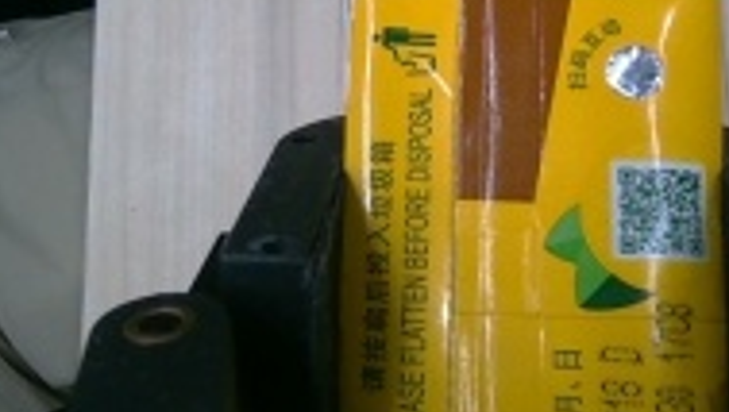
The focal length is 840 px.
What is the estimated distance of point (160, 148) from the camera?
0.252 meters

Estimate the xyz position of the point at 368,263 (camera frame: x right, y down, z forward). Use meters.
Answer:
(0.000, 0.005, 0.074)

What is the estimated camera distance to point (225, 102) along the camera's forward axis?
251 millimetres

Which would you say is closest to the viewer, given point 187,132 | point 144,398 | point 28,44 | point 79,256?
point 144,398

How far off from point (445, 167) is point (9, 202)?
1.022 ft

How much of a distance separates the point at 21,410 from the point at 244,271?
0.325 meters

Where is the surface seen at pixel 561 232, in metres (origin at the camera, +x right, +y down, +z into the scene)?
(0.017, 0.002, 0.071)

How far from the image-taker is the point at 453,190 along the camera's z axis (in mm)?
73

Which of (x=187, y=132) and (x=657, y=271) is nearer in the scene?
(x=657, y=271)

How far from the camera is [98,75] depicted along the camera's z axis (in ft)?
0.842

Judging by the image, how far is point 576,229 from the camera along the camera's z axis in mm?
71

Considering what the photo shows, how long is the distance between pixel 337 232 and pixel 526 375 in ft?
0.065

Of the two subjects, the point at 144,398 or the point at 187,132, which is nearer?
the point at 144,398

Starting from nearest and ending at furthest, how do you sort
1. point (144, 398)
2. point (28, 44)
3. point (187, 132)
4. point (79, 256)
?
point (144, 398) → point (187, 132) → point (79, 256) → point (28, 44)

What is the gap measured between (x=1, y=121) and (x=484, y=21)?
0.323m

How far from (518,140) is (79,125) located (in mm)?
308

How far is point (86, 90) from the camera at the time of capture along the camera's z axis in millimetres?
355

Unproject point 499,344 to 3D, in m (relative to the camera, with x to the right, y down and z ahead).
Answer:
(0.011, 0.012, 0.071)

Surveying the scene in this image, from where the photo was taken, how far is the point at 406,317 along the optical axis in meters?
0.073

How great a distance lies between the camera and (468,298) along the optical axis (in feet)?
0.236

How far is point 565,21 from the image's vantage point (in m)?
0.071

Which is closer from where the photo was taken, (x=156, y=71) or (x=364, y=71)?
(x=364, y=71)
